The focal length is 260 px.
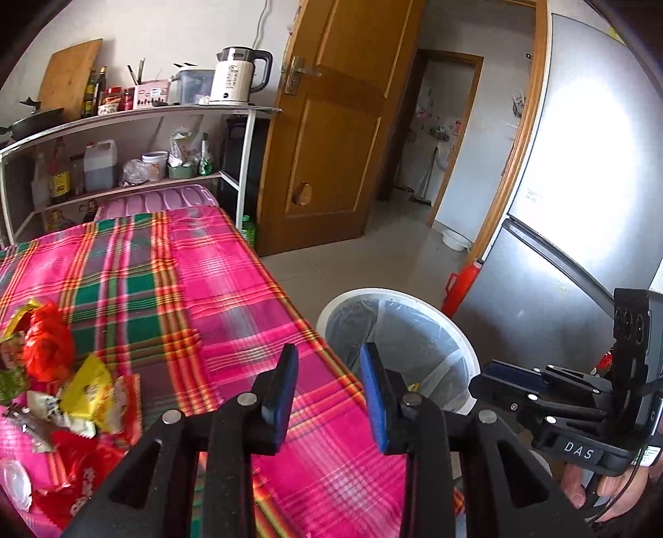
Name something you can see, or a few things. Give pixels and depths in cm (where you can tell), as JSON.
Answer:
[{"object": "red plastic bag", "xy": [45, 344]}, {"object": "silver fridge", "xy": [580, 207]}, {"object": "kettle", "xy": [240, 74], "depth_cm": 60.1}, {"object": "white bin", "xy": [397, 351], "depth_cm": 43.3}, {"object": "yellow wrapper", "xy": [89, 389]}, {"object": "wooden door", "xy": [332, 137], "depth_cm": 108.9}]

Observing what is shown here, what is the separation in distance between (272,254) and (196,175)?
1.846 feet

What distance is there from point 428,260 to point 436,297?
471 millimetres

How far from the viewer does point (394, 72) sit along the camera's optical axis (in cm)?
102.0

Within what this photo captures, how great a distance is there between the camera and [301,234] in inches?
53.07

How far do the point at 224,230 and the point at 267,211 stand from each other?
31.99 inches

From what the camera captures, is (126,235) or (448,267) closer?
(126,235)

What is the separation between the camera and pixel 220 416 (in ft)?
0.22

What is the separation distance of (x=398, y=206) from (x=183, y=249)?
2.81m

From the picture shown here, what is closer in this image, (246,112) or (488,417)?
(488,417)

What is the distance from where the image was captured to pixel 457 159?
1989 millimetres

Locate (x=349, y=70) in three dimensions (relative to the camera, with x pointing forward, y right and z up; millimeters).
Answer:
(881, 104, 1007)

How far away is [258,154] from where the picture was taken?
0.99 m

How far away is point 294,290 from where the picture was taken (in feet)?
3.67

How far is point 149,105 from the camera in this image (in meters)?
0.58

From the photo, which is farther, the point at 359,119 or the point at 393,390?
the point at 359,119

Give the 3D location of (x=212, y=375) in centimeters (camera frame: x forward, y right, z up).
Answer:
(17.9, -9.2, -7.2)

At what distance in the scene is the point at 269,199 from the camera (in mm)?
1098
